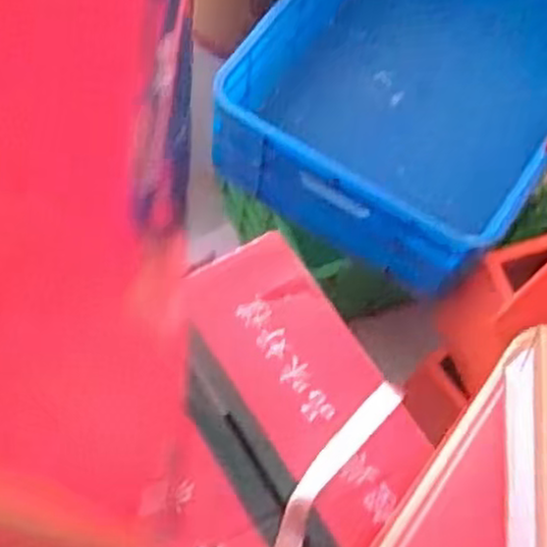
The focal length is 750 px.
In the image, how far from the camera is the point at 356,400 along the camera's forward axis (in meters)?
0.659

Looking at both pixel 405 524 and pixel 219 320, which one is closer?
pixel 405 524

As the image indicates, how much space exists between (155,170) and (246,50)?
56.0 cm

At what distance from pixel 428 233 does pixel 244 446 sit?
12.13 inches

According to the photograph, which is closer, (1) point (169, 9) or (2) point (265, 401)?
(1) point (169, 9)

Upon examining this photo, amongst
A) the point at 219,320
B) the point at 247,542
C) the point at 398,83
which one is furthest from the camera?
the point at 398,83

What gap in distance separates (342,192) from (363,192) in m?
0.026

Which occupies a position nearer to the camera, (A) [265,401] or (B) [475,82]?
(A) [265,401]

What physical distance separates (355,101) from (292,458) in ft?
1.868

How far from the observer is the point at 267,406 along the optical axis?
653 millimetres

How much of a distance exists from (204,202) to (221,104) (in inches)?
18.59

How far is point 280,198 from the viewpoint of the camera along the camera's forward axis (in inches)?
35.32

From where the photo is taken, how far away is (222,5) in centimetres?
122.9

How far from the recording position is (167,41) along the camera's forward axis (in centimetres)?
32.3

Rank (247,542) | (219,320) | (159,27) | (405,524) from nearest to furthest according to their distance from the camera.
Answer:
(159,27) → (405,524) → (247,542) → (219,320)

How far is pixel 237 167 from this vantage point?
90.5 centimetres

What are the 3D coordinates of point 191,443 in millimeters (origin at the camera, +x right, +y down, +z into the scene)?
(-71, 146, 630)

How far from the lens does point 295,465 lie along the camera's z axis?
0.629 meters

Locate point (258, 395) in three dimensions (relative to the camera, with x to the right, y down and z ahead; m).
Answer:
(-0.015, 0.108, 0.656)

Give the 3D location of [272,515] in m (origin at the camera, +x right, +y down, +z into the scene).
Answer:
(-0.002, 0.202, 0.618)

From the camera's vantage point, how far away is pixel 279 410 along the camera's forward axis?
2.136ft

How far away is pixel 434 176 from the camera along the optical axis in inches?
41.83

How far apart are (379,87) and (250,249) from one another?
0.471m
